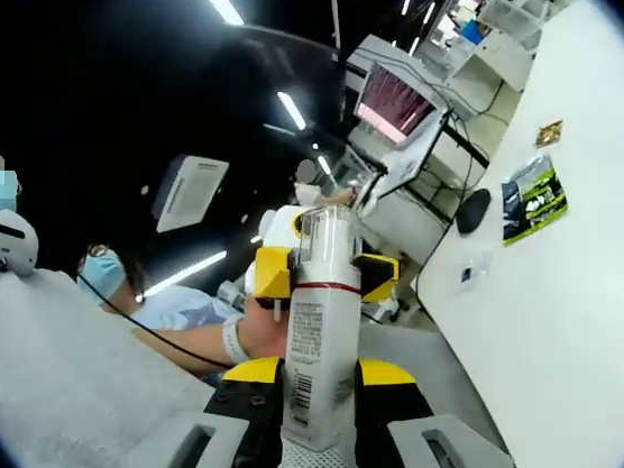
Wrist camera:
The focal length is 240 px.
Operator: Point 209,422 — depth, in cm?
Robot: It's roughly 4.7 cm from the lens.
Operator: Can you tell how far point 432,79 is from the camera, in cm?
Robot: Approximately 286.7 cm.
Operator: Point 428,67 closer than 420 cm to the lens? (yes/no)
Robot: yes
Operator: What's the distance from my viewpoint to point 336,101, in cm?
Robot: 76.6 cm.
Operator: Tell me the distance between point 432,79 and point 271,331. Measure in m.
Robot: 4.217 m or so.
